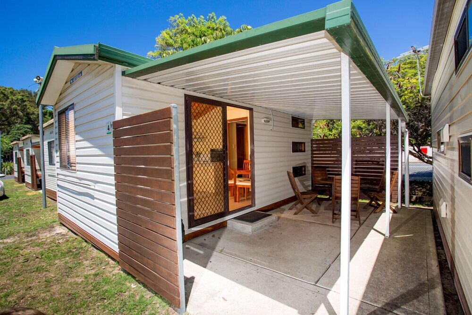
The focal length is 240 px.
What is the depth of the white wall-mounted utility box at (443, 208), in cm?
329.3
